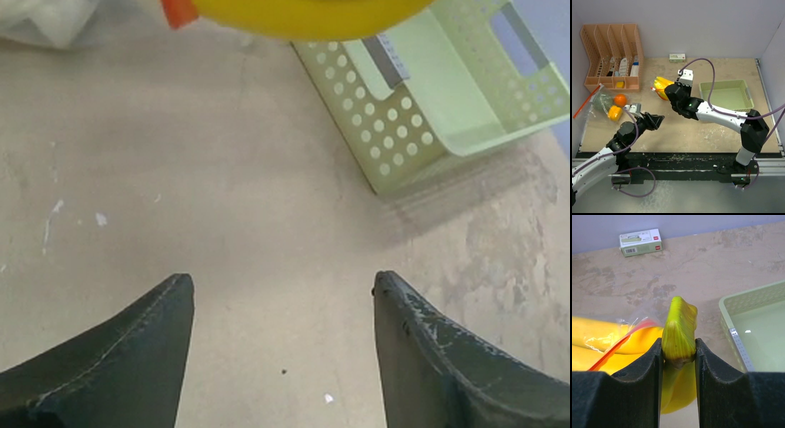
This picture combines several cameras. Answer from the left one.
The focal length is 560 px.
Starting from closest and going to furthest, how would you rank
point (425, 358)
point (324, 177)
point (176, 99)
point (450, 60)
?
point (425, 358) → point (176, 99) → point (324, 177) → point (450, 60)

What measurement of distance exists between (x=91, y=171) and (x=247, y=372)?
13.8cm

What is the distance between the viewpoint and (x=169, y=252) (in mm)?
310

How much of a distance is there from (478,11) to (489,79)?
76mm

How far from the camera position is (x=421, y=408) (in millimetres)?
93

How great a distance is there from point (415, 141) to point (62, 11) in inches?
9.34

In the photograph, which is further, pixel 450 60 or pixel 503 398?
pixel 450 60

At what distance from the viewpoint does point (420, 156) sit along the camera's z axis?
39.0cm

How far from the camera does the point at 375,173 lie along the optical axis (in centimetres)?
43.0

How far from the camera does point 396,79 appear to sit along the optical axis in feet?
1.242

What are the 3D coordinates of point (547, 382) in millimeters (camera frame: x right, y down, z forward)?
(37, 24, 77)

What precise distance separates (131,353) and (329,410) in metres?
0.251

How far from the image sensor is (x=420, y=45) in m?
0.591

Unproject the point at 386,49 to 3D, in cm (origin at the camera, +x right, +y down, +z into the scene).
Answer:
(7.1, -11.4, 37.9)

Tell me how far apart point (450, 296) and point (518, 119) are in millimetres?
272

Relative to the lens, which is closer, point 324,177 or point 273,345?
point 273,345

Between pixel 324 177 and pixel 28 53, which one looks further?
pixel 324 177

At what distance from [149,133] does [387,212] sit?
7.75 inches

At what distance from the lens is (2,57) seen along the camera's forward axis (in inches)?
11.89

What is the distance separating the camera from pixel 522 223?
1.829ft

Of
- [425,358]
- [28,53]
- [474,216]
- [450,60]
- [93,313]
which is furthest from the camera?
[450,60]

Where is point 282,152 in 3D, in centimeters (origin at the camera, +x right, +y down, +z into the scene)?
(-0.2, -4.4, 39.6)

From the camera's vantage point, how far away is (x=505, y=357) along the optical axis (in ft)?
0.294
